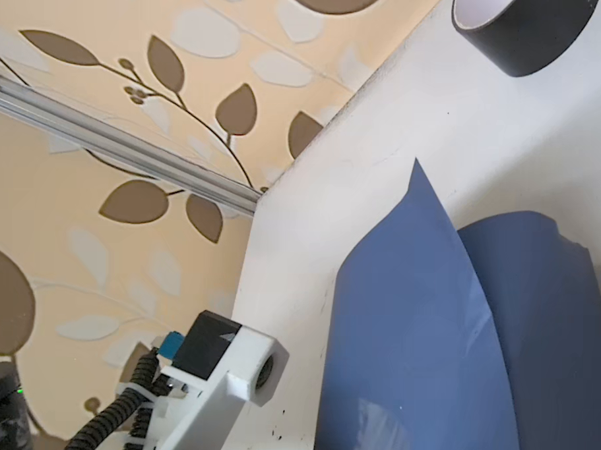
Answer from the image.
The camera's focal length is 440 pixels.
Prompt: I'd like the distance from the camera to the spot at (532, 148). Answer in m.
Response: 0.252

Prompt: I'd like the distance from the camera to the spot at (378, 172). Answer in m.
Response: 0.432

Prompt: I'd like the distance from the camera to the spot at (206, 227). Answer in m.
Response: 0.836

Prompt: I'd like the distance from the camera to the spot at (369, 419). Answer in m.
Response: 0.186

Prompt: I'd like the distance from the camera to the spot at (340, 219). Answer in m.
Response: 0.474

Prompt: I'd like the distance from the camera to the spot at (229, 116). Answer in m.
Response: 0.715

